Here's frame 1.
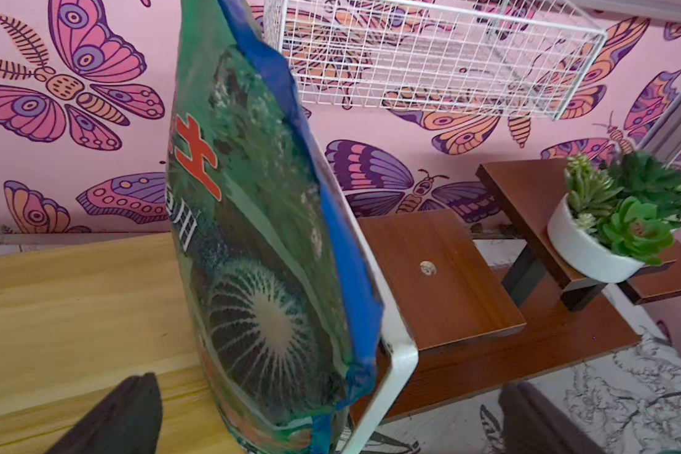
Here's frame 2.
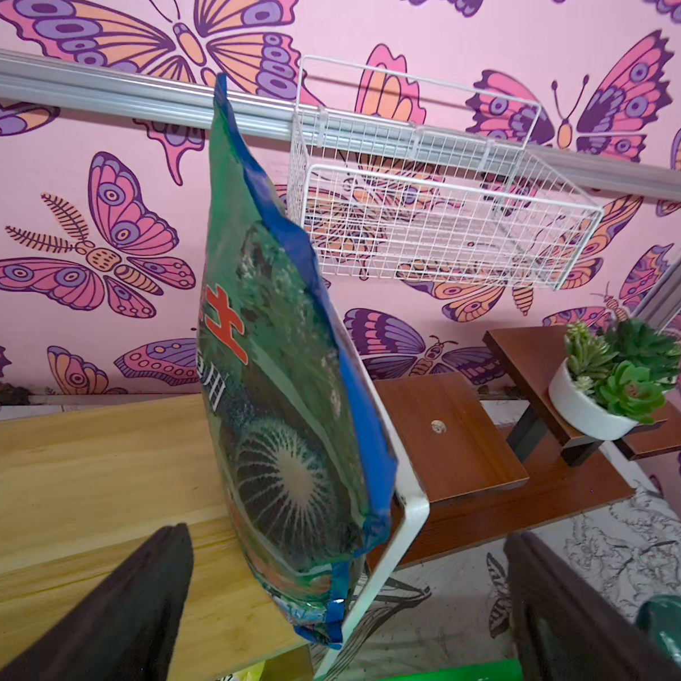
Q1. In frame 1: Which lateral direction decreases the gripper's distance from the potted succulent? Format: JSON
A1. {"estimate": "right"}

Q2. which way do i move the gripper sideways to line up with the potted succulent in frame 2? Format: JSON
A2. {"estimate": "right"}

